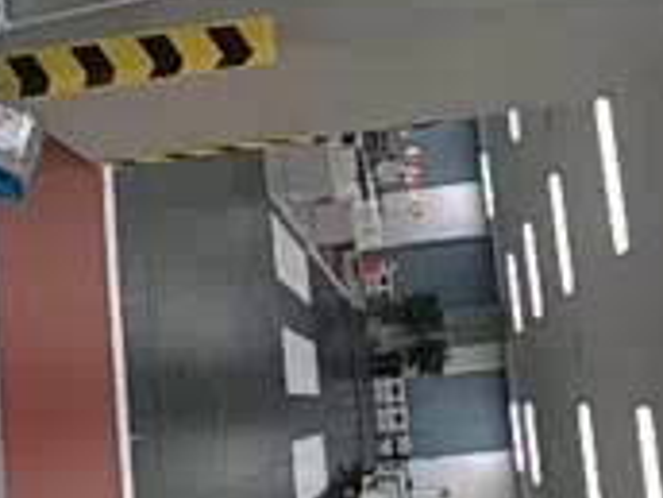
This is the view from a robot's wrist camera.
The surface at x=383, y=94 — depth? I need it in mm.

I'd say 2641 millimetres.

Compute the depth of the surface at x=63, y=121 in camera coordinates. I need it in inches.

Depth: 102.5 inches.

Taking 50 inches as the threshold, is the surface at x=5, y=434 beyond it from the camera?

Yep.

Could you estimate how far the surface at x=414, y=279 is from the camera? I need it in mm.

It's roughly 12019 millimetres from the lens.

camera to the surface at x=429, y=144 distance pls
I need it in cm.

I'd estimate 1237.2 centimetres.

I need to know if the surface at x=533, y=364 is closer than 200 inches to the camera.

Nope.

